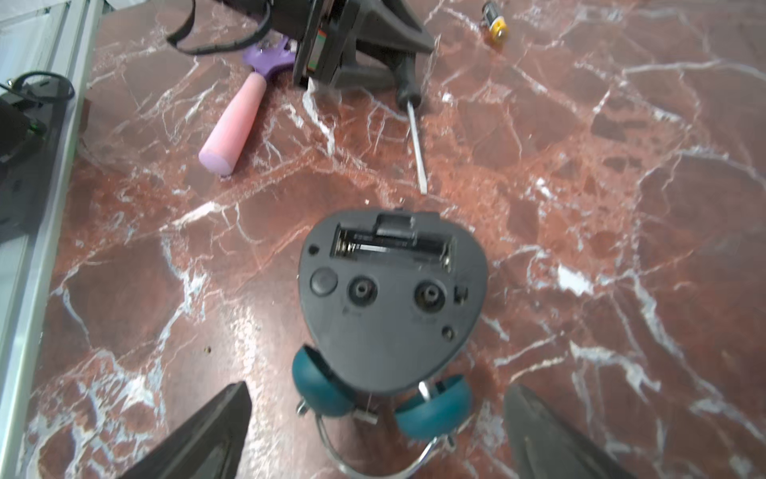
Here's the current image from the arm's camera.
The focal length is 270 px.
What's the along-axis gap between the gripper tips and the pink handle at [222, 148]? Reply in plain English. Measured along the approach axis, the fingertips are short of the pink handle at [222, 148] by 159 millimetres.
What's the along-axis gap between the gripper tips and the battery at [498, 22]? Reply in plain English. Measured along the approach axis, the fingertips are short of the battery at [498, 22] by 266 millimetres.
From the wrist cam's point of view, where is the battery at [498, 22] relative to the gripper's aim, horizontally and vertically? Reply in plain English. To aim the arm at the battery at [498, 22], jog it 121 millimetres to the right and 150 millimetres up.
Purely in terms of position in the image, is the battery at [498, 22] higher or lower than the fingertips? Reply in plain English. The battery at [498, 22] is higher in the image.
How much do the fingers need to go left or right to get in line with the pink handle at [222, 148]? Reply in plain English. The side offset from the fingertips to the pink handle at [222, 148] works out to 123 millimetres to the left.
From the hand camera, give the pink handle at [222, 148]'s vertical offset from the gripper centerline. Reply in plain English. The up/down offset of the pink handle at [222, 148] from the tool axis, in the tool frame, is 54 millimetres up.
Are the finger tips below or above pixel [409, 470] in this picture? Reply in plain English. The finger tips appear above pixel [409, 470] in the picture.
